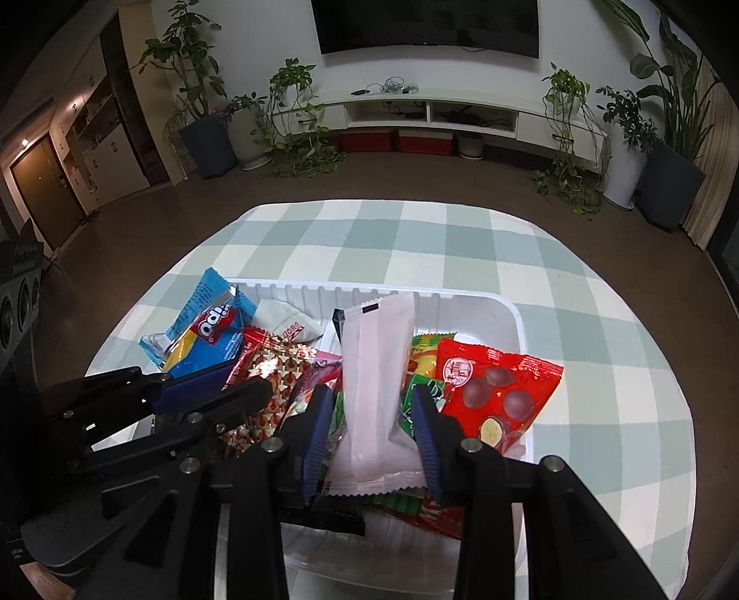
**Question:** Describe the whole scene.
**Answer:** A table with a green-and-white checked cloth holds a white tray full of colourful snack packets, with a pale pink packet between the fingers of a black gripper. Behind it is a room with a dark floor, a wall-mounted TV above a long white cabinet, and several potted plants on both sides. A hallway with a brown door is visible on the left.

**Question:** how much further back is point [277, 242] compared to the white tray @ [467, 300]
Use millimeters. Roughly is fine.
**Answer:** Approximately 117 millimeters

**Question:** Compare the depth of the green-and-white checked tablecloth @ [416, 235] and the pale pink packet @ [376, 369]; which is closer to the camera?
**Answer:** The pale pink packet

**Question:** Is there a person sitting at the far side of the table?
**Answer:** No, nobody is there.

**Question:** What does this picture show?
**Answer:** A black gripper is held over a white plastic tray of wrapped snacks on a table with a checked cloth.

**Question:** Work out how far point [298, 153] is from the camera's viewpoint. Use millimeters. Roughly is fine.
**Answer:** Approximately 1645 millimeters

